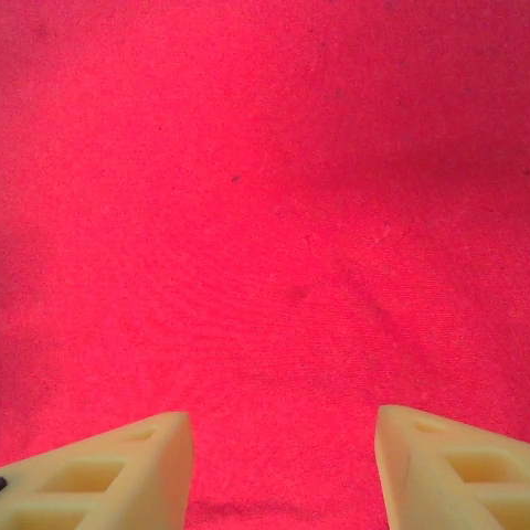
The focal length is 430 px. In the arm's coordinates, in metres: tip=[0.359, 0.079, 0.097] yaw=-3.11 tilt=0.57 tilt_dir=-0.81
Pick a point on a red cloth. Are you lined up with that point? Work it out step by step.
Red cloth: at (273, 220)
Going straight down, the gripper lands at: (363, 348)
Gap right in the image ~ -0.036 m
Gap up in the image ~ 0.052 m
Image right, in the arm's axes = (cos(yaw), sin(yaw)) = (cos(-3.11), sin(-3.11)) = (-1.000, -0.032)
Image up, in the arm's axes = (-sin(yaw), cos(yaw)) = (0.032, -1.000)
Move = gap right * image right + gap up * image up = -0.036 * (-1.000, -0.032) + 0.052 * (0.032, -1.000) = (0.038, -0.051) m
New position = tip + move = (0.359, 0.079) + (0.038, -0.051) = (0.397, 0.028) m
Length of the move = sqrt(0.038**2 + (-0.051)**2) = 0.064 m
Lined up (within 0.02 m)? 0.064 >= 0.02, so no
